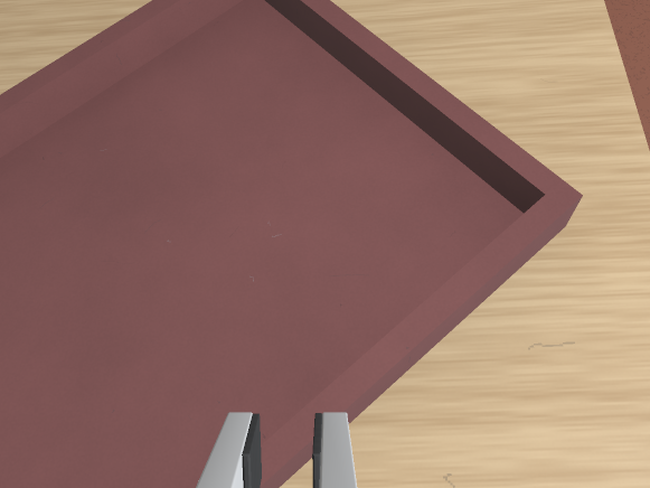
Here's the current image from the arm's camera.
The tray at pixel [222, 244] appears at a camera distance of 0.20 m.
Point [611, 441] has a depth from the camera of 0.17 m.
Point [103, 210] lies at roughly 0.21 m from the camera.
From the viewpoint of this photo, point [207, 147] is 0.22 m away.
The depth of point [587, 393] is 0.17 m.
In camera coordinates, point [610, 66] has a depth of 0.22 m.
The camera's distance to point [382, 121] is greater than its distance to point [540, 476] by 0.05 m.
